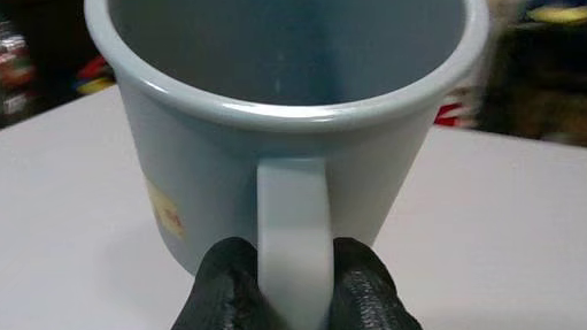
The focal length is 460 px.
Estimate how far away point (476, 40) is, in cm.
9.0
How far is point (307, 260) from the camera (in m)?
0.074
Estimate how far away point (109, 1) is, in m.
0.099
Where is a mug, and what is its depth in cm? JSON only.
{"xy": [285, 75], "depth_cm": 16.2}
